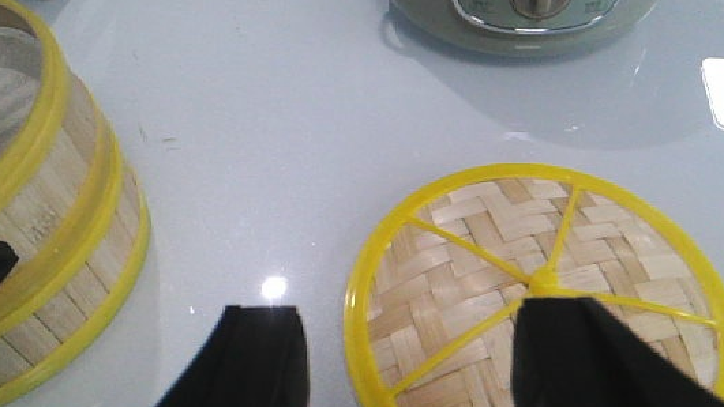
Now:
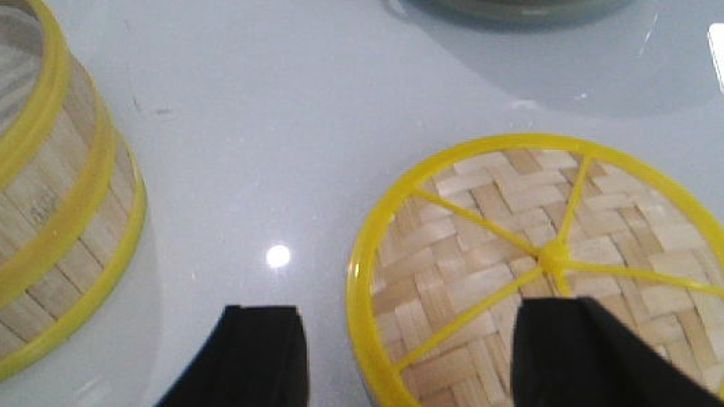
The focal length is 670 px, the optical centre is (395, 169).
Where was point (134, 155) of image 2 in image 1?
[139, 183]
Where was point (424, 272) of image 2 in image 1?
[419, 299]
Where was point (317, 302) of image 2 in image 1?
[314, 328]
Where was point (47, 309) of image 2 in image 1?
[53, 333]
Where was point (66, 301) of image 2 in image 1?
[71, 325]
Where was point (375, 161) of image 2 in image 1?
[373, 189]
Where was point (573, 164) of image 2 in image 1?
[563, 193]
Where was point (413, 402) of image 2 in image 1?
out of view
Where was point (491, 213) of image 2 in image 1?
[484, 241]
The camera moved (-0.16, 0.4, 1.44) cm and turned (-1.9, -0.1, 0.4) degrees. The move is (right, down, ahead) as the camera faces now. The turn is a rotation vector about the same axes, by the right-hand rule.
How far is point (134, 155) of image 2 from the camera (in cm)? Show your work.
Same point in image 1: (139, 183)
Lens distortion: small
Corrected for the turn = (139, 183) rotated by (1.9, 0.1, -0.4) degrees = (140, 163)
Disparity in y = 163 − 155 = 8 px, too small to triangulate
Estimated depth ≈ 45.2 cm
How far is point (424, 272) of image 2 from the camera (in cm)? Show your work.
Same point in image 1: (419, 299)
Lens distortion: small
Corrected for the turn = (419, 299) rotated by (1.9, 0.1, -0.4) degrees = (421, 276)
Disparity in y = 276 − 272 = 4 px, too small to triangulate
Estimated depth ≈ 36.3 cm
